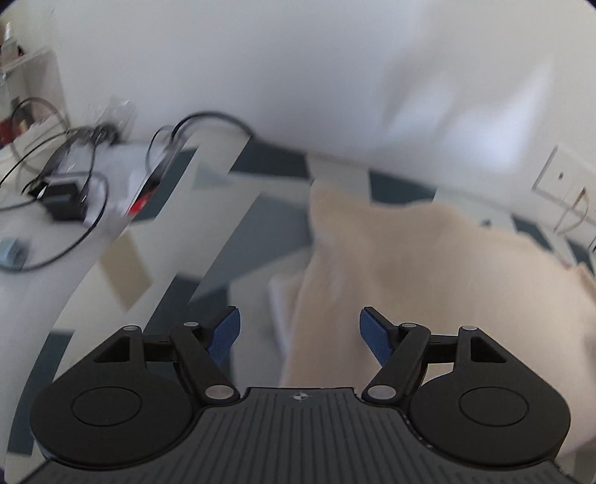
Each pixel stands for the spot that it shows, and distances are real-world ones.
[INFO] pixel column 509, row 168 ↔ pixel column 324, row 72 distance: 31.6 cm
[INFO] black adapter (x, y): column 63, row 197
